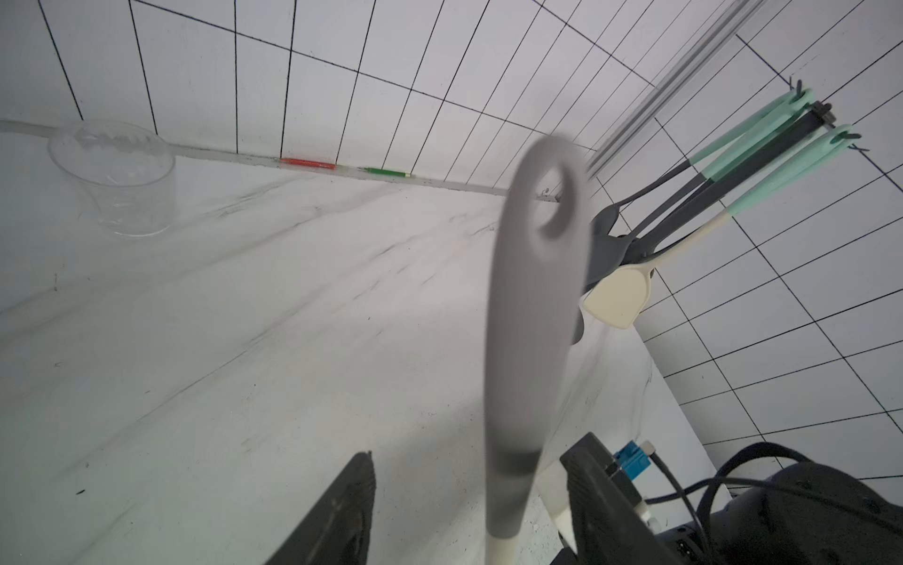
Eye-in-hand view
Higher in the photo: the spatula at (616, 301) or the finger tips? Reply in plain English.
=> The spatula at (616, 301) is higher in the photo.
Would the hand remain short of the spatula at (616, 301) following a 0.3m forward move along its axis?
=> Yes
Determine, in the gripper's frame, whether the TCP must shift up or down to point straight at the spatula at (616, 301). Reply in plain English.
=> Move down.
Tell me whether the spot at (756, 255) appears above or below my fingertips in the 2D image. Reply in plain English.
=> In the 2D image, the spot at (756, 255) is above the fingertips.
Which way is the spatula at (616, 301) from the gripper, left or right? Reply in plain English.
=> For the spatula at (616, 301), it's right.
